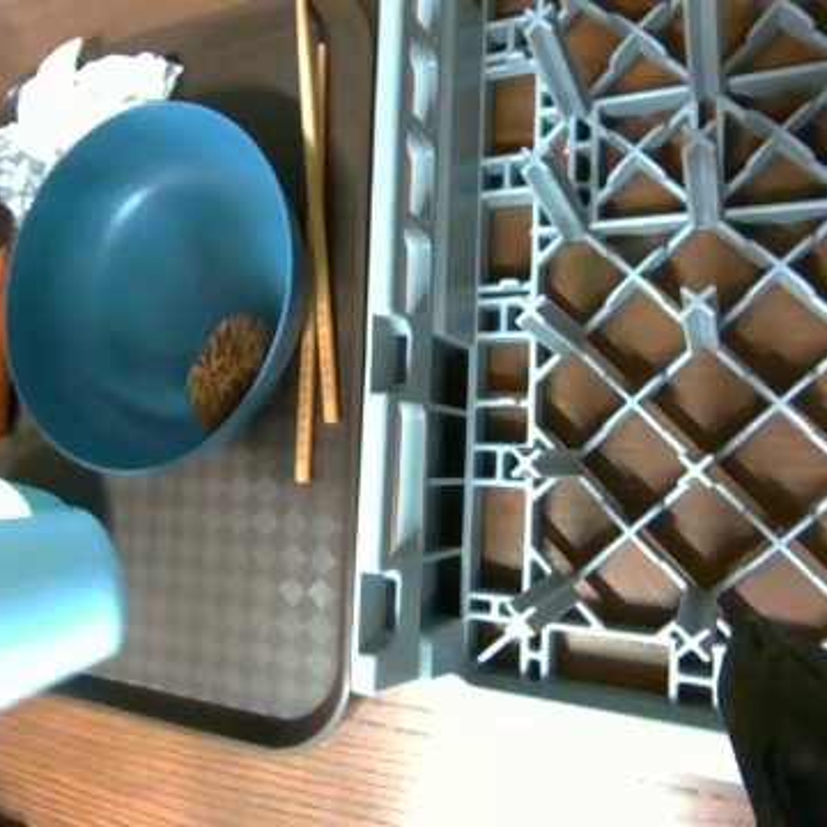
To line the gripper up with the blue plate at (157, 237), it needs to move 11 cm left.
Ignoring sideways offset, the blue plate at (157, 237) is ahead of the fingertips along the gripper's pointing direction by 38 cm.
